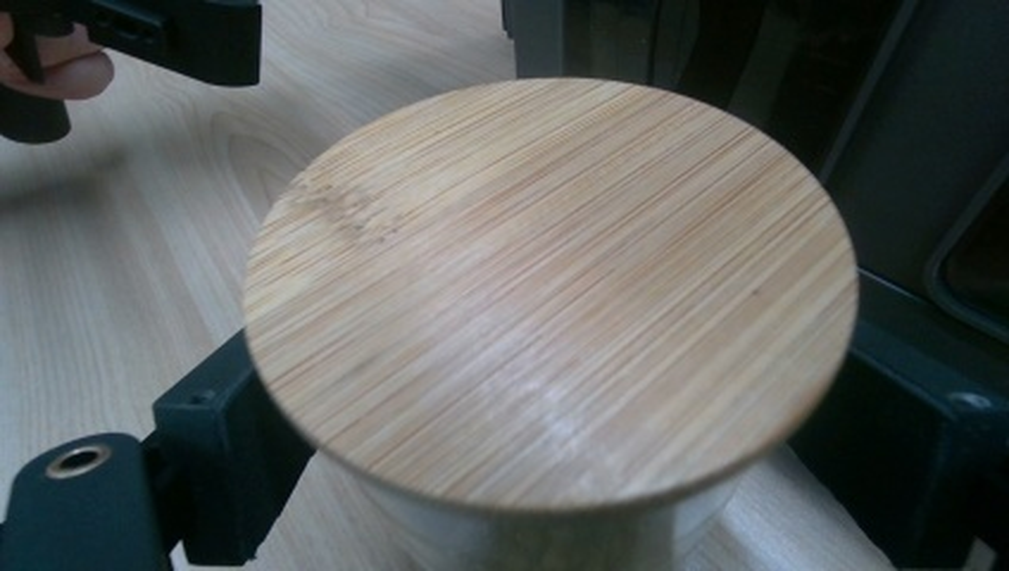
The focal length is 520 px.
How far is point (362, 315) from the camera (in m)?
0.06
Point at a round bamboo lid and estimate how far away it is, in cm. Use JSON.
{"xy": [548, 286], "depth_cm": 6.2}
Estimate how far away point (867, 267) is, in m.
0.14
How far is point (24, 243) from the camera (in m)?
0.22
